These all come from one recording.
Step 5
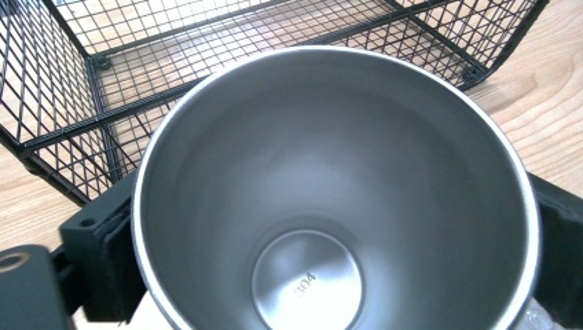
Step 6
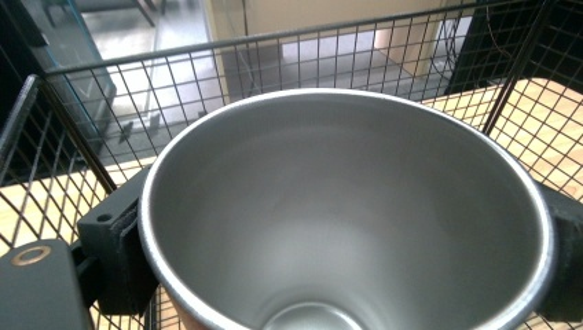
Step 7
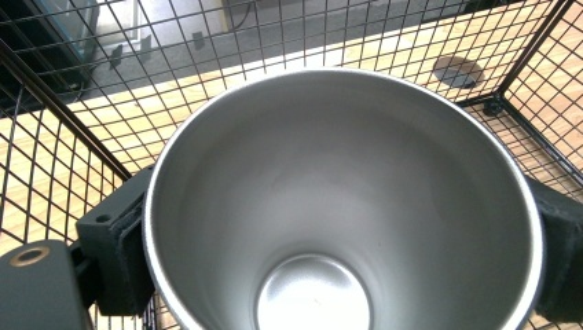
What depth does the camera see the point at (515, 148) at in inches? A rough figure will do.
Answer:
Approx. 10 in.
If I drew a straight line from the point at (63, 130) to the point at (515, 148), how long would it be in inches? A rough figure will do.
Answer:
Approx. 16 in.
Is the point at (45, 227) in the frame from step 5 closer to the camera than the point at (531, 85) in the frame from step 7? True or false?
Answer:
True.
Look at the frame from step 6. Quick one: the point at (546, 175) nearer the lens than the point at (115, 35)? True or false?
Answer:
True.
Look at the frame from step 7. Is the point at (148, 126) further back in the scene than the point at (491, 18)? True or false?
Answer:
False.
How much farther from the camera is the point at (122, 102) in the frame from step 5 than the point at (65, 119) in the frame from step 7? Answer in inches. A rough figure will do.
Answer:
4 in.
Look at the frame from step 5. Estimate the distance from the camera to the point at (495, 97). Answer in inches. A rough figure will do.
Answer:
Approx. 10 in.
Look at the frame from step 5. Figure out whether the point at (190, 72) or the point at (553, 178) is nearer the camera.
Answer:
The point at (553, 178).
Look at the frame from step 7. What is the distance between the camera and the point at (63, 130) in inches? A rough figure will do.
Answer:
Approx. 11 in.
